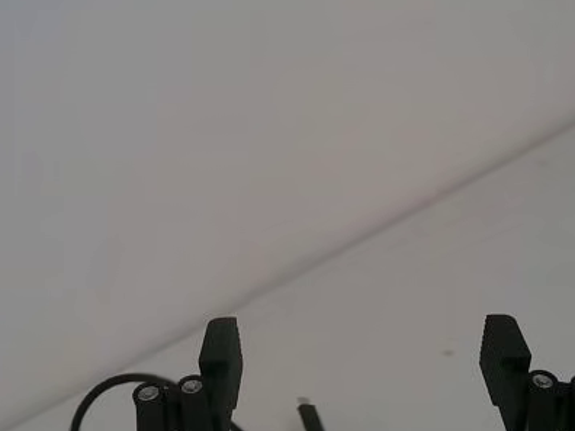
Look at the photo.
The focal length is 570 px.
Input: Distance between the point at (13, 293) and the point at (82, 3) please
Use millimeters. No need to be exact. Write numbers in words.
Output: two hundred two millimetres
Input: Distance between the point at (397, 261) and the point at (105, 272) please
Use millimeters. No need to be exact. Write numbers in words.
Output: two hundred forty-nine millimetres
Input: Distance between the point at (211, 196) and the point at (476, 121) please
Use millimeters. No need to be exact. Write numbers in words.
Output: three hundred eleven millimetres
Input: Which is farther from the spot the photo was taken from, the point at (397, 261) or the point at (476, 121)?
Output: the point at (476, 121)
Input: How far away does the point at (105, 272) sit from the point where this was shot (millimeters)? No need to be exact. Write numbers in words.
Output: four hundred forty-eight millimetres
Input: From this vantage point, how far off is the point at (211, 196) (millimeters)? No need to be exact. Write numbers in words.
Output: four hundred eighty-five millimetres
Input: Next: the point at (82, 3) or the point at (202, 214), which is closer to the camera?
Output: the point at (82, 3)
Input: Compute the depth of the point at (13, 293) in camera coordinates. Use millimeters. No need to be exact. Write numbers in words.
Output: four hundred thirteen millimetres
